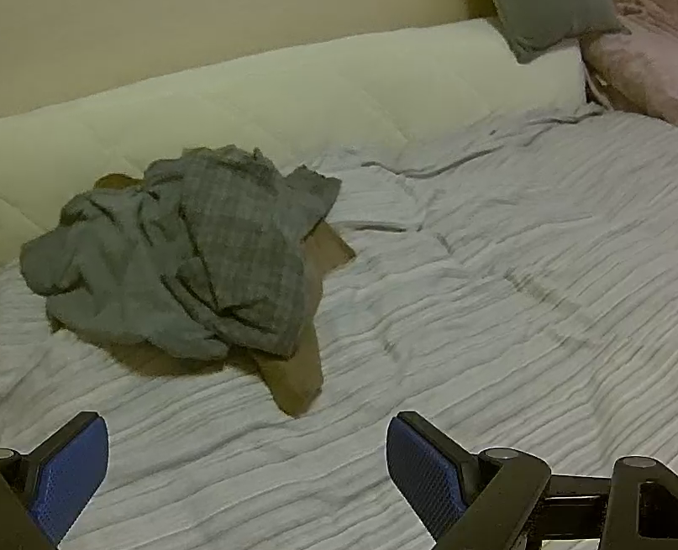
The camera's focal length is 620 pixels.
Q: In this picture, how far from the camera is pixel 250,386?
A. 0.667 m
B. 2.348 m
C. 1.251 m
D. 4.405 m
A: A
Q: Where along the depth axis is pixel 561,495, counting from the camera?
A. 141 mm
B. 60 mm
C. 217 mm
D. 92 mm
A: D
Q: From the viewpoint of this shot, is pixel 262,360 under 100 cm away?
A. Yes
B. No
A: A
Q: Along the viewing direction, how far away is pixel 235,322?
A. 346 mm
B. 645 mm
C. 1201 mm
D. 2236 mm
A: B
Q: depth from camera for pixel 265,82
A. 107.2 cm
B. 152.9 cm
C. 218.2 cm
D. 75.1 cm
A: A
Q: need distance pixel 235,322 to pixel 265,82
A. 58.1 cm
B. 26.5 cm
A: A
